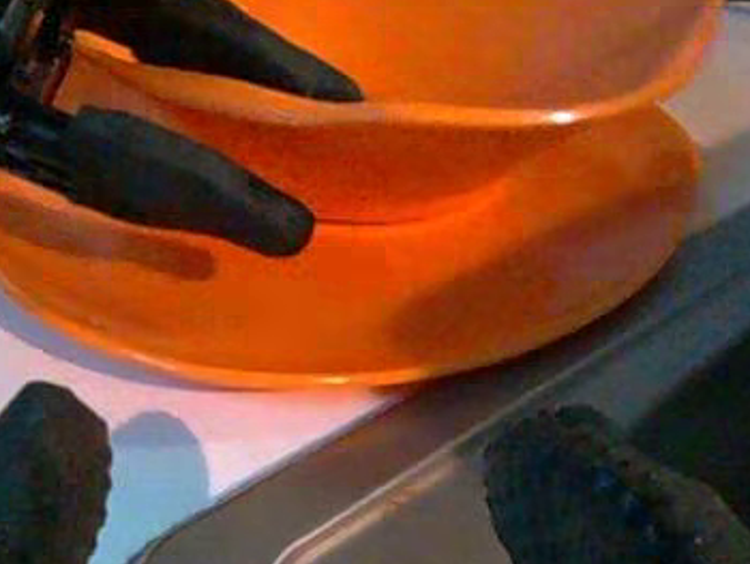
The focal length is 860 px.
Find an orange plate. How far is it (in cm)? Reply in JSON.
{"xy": [556, 243], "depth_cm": 25.8}
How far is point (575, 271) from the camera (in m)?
0.244
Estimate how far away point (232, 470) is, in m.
0.202
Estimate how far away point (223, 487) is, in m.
0.199
